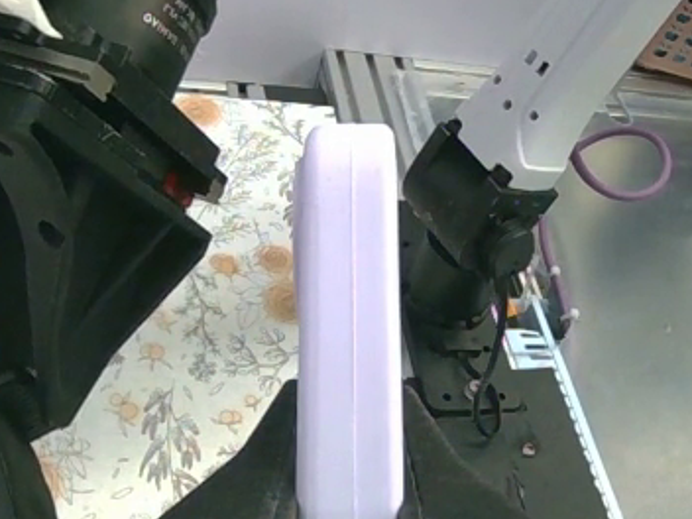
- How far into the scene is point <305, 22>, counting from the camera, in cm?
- About 81.4 centimeters.
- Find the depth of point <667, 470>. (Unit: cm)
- It's roughly 57.5 centimeters from the lens.
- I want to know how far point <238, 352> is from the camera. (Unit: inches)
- It's about 22.4 inches away.
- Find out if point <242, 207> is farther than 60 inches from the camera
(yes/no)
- No.
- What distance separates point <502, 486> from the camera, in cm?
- Point <502, 486> sits about 53.6 centimeters away.
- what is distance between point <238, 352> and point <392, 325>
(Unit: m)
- Around 0.480 meters, point to point.
